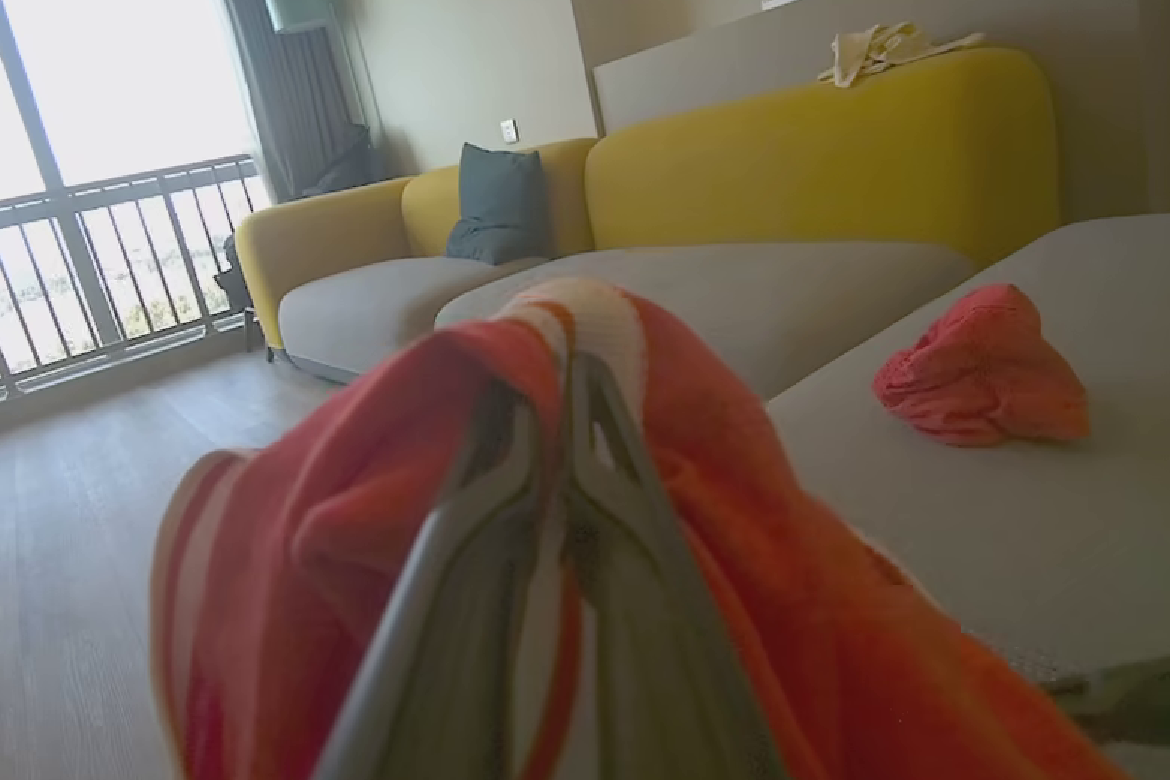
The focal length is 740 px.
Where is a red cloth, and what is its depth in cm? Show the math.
Position in the image: (979, 387)
Endpoints: (919, 429), (1054, 348)
Apparent size = sqrt((1054 - 919)**2 + (429 - 348)**2) = 157 px
Physical size ~ 11.7 cm
Depth = focal length * physical size / apparent size = 740 * 11.7 / 157 = 55.1 cm
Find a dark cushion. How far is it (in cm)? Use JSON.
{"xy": [500, 232], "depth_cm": 211.0}
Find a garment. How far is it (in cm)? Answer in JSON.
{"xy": [873, 50], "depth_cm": 143.1}
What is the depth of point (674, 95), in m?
2.030
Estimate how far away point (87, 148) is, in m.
3.075
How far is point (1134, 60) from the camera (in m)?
1.220
